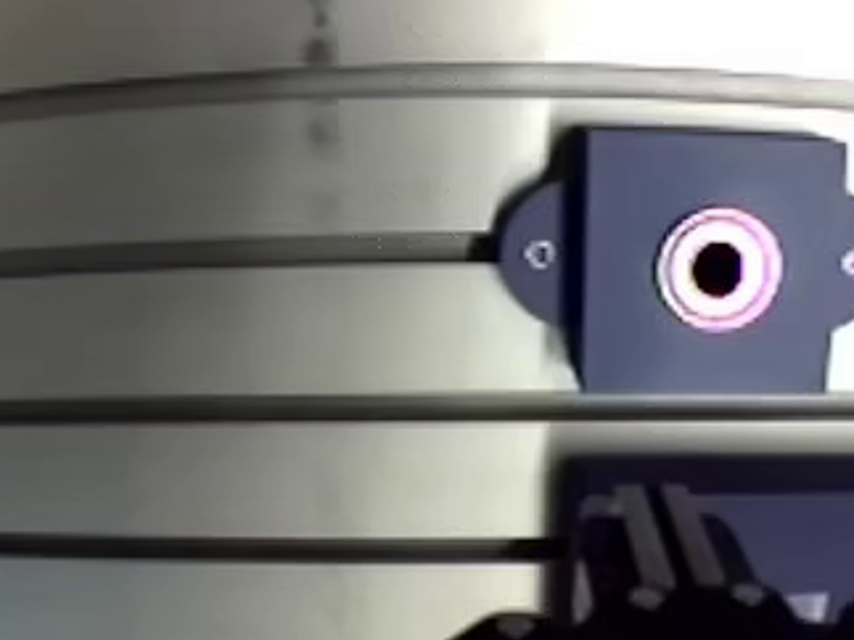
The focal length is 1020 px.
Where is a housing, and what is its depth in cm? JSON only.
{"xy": [638, 183], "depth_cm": 26.6}
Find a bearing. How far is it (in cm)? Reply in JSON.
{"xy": [678, 268], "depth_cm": 27.3}
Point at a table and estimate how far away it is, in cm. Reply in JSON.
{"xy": [17, 197], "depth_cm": 28.7}
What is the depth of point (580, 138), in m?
0.267
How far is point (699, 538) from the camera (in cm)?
15.7
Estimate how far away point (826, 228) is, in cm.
27.1
